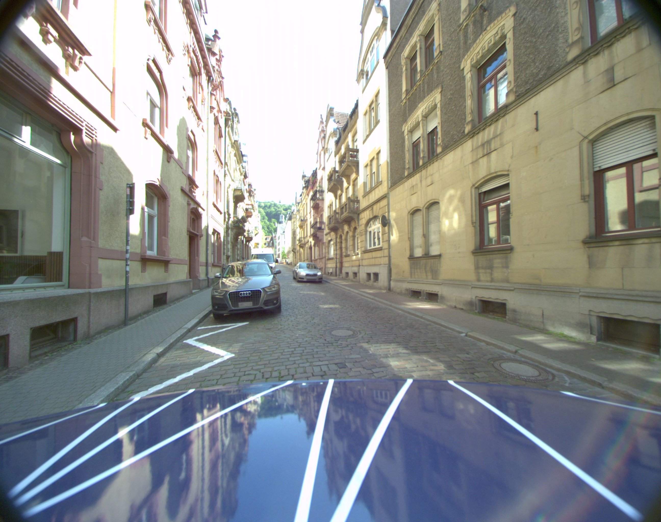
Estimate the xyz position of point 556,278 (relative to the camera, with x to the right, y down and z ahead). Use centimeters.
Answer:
(452, 31, 467)

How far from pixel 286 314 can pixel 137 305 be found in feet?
12.4

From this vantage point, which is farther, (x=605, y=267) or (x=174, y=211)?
(x=174, y=211)

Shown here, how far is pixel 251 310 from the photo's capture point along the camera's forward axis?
18.8 feet

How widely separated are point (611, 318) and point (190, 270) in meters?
13.3

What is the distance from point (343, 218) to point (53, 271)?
44.0 feet

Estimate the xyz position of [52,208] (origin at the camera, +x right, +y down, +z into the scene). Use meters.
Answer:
(-6.33, -1.24, 5.25)

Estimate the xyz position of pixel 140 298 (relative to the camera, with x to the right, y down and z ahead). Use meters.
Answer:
(-4.99, 0.92, 6.05)

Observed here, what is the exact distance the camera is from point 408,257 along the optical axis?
9.68 metres

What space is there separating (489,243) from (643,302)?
4219mm

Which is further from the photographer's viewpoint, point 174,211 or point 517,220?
point 174,211

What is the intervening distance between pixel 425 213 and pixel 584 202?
465 cm

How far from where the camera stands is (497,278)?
19.3ft

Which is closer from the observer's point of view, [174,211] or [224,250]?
[174,211]

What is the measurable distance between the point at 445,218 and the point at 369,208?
6090mm

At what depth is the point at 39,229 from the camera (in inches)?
205

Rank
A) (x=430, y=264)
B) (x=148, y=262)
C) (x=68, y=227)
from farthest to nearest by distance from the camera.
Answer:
1. (x=430, y=264)
2. (x=148, y=262)
3. (x=68, y=227)

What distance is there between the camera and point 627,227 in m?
3.95

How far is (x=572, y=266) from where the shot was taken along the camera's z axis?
439 centimetres

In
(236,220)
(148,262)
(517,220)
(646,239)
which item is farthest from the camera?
(236,220)

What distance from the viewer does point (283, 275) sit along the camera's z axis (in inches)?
954

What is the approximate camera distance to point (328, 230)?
66.4ft

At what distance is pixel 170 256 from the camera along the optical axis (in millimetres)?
8211
